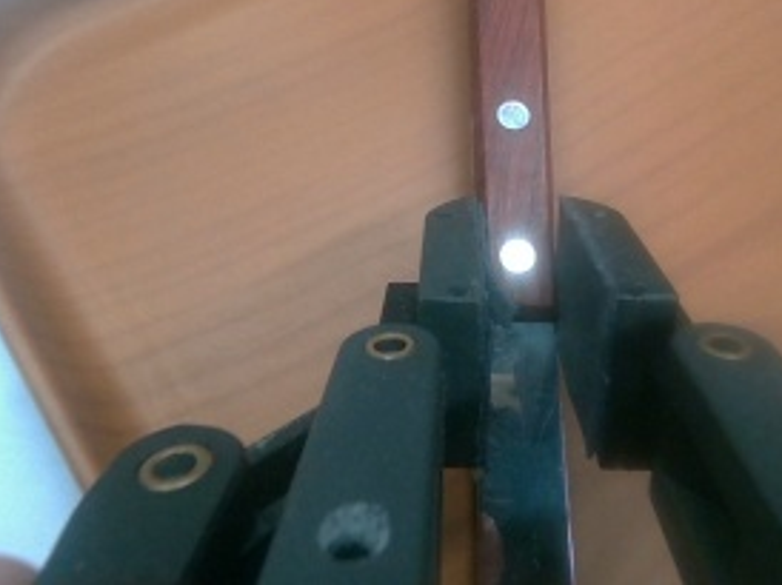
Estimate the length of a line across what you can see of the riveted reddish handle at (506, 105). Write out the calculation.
Actual span ≈ 1.2 cm
Opposite edges: (475, 107), (546, 103)
Span in pixels = √((546 − 475)² + (107 − 103)²) = 71 px
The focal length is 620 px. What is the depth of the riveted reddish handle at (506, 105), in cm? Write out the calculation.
Depth = focal length × actual span ÷ span in pixels = 620 × 1.2 ÷ 71 = 10.5 cm
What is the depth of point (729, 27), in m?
0.156
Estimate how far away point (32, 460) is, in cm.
10.1
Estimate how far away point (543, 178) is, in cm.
10.4
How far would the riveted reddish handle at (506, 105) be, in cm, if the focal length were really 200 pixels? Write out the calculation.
Depth = focal length × actual span ÷ span in pixels = 200 × 1.2 ÷ 71 = 3.4 cm
